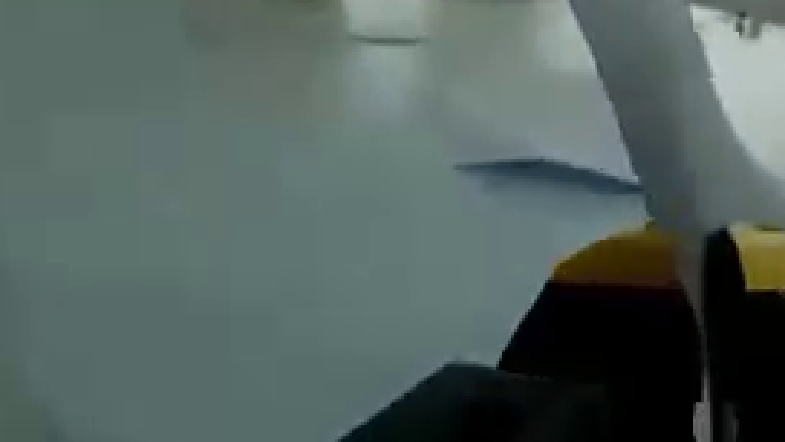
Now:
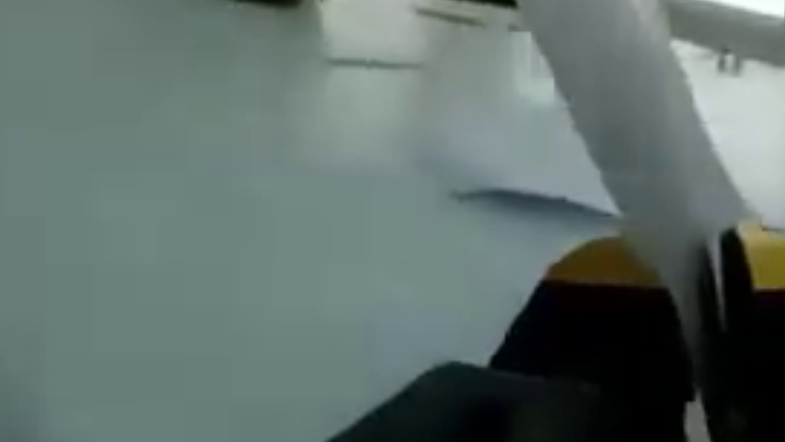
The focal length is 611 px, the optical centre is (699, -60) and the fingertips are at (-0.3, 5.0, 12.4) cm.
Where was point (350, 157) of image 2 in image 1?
[373, 140]
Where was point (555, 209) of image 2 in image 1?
[578, 181]
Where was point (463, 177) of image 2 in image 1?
[487, 149]
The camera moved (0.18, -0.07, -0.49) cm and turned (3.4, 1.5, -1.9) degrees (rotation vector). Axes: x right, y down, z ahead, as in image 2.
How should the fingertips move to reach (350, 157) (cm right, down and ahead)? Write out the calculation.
Same point in image 1: (373, 140)
Lens distortion: too large to triangulate
Depth: about 28.0 cm
Right of the camera: about -19.2 cm
Down from the camera: about 11.9 cm
From the fingertips = (right, down, depth) - fingertips = (-19.2, 11.9, 28.0) - (-0.3, 5.0, 12.4) = (-18.9, 6.9, 15.6) cm
Is that point where the fingertips would close? no
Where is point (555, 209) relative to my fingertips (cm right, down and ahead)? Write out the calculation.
Same point in image 1: (578, 181)
Lens distortion: too large to triangulate
Depth: about 31.5 cm
Right of the camera: about -8.2 cm
Down from the camera: about 15.2 cm
From the fingertips = (right, down, depth) - fingertips = (-8.2, 15.2, 31.5) - (-0.3, 5.0, 12.4) = (-7.9, 10.2, 19.1) cm
Is that point where the fingertips would close? no
